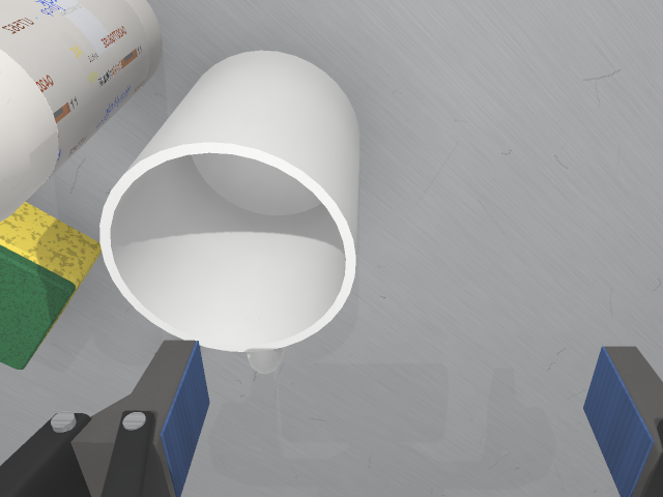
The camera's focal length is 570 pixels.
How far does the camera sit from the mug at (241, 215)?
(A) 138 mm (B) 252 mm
(B)
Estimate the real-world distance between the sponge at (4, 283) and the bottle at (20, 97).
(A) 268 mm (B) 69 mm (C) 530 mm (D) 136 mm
(D)
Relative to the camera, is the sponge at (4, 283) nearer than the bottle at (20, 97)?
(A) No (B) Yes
(A)
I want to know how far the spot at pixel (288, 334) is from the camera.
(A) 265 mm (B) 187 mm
(B)
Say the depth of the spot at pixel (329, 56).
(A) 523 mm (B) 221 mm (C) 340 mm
(B)
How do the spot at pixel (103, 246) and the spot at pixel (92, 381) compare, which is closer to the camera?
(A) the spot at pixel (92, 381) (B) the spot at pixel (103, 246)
(B)
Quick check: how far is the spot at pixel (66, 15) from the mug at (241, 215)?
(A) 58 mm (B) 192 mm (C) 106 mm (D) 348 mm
(C)
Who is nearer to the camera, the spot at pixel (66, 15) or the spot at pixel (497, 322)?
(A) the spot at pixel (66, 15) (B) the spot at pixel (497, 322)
(A)
